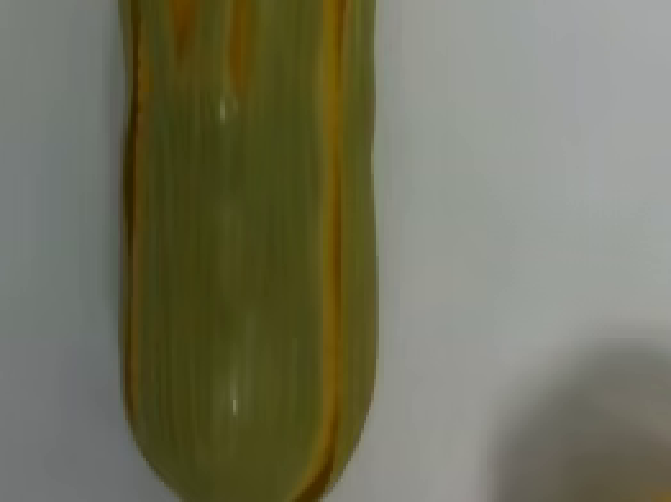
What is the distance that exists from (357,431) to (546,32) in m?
0.089

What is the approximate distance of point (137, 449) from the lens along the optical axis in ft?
1.049

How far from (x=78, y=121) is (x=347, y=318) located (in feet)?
0.228

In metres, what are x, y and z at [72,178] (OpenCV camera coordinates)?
(-0.054, -0.015, 0.317)

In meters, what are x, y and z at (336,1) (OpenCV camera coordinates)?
(0.000, -0.049, 0.301)

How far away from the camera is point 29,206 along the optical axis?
31.7 cm

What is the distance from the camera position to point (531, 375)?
31.8 cm

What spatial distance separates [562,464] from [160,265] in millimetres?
93

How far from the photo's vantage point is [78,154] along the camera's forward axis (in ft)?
1.037

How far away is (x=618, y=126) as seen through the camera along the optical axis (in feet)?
1.026

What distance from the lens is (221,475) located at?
11.60 inches

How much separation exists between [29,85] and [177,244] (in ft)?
0.172

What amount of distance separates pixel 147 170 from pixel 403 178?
0.054 m

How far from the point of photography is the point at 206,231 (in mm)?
290

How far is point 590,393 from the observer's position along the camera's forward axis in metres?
0.317

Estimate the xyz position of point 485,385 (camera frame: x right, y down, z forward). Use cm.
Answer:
(3.1, 2.7, 31.8)

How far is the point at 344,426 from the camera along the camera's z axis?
30.5cm
